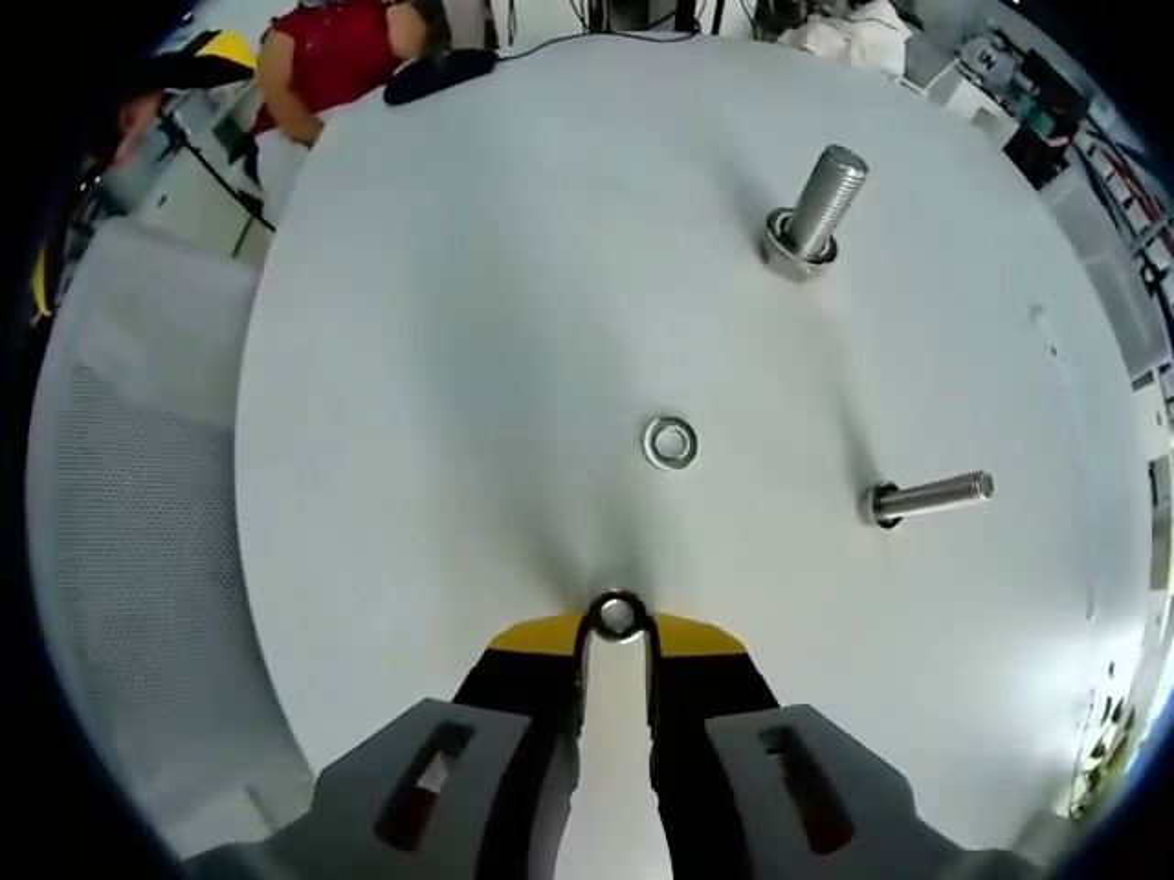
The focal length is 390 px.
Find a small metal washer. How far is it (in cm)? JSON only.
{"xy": [663, 426], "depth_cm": 14.0}
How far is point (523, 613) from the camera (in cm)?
12.7
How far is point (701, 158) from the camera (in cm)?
17.5
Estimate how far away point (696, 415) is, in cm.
14.1
